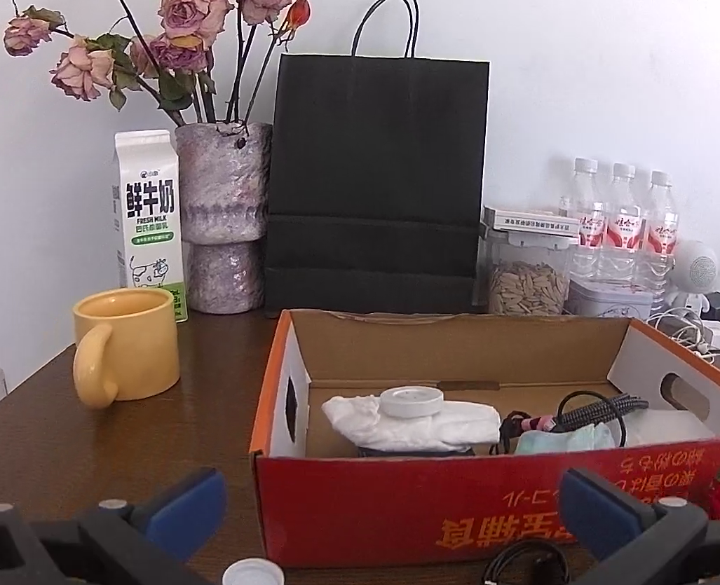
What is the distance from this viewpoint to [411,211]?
2.000 ft

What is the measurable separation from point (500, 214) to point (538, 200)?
0.647 ft

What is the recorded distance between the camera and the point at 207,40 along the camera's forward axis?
502 millimetres

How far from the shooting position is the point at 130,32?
25.41 inches

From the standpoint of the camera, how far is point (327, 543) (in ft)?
0.759

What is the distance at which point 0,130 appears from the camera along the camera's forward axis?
27.56 inches

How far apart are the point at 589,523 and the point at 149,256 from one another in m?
0.566

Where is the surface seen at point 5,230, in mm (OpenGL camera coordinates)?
(-602, 119, -741)

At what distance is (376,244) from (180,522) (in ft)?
1.742

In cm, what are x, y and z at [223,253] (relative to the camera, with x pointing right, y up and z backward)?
(-16.9, 4.9, -63.6)

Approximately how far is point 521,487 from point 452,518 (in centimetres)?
3.6

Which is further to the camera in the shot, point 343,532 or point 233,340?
point 233,340

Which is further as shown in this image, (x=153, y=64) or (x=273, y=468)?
(x=153, y=64)

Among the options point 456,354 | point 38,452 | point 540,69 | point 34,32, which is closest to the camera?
point 38,452

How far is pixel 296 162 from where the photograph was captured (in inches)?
23.85

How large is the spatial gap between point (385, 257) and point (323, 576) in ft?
1.424

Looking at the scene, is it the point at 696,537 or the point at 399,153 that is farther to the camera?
the point at 399,153

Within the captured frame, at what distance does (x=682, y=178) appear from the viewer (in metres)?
0.685

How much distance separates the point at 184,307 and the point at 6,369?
495 mm

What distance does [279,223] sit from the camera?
62.3cm

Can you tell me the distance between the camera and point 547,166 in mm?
695

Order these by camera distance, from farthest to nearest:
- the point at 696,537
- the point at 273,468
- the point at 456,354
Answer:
the point at 456,354, the point at 273,468, the point at 696,537

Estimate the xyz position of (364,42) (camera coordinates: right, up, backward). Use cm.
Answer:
(0.2, 34.0, -65.5)
